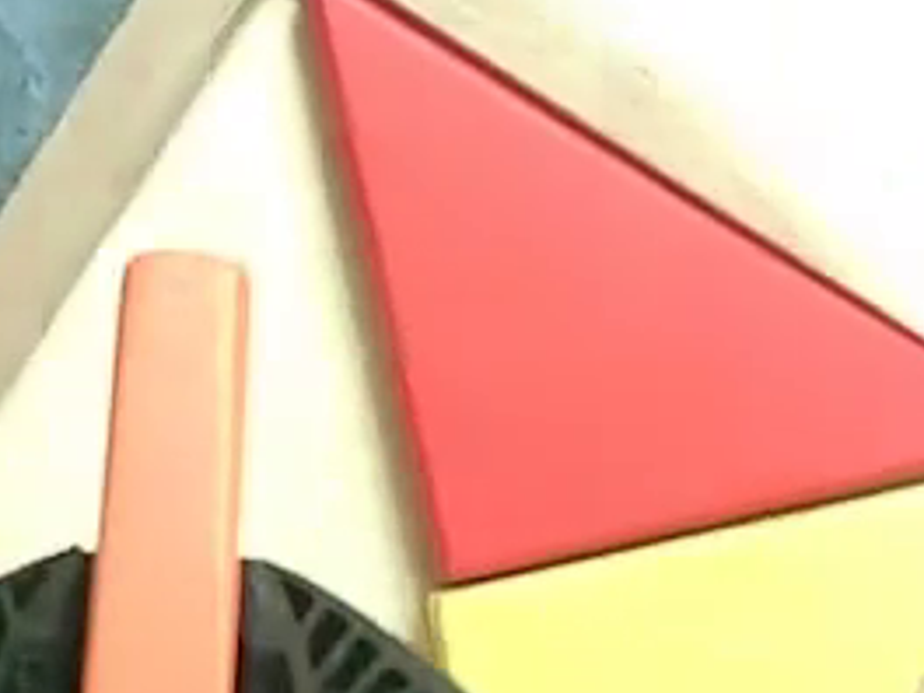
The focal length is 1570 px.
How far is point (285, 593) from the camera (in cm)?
12.1
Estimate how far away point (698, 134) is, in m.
0.174
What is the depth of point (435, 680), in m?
0.108
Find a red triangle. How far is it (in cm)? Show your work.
Location: (596, 323)
Endpoints: (443, 579), (685, 194)
Size in the image = √((685 − 443)² + (579 − 194)²) = 455 px
Physical size ≈ 4.9 cm
Depth = focal length × physical size ÷ size in the image = 1570 × 4.9 ÷ 455 = 16.9 cm
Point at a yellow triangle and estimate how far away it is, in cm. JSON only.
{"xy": [736, 673], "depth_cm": 16.9}
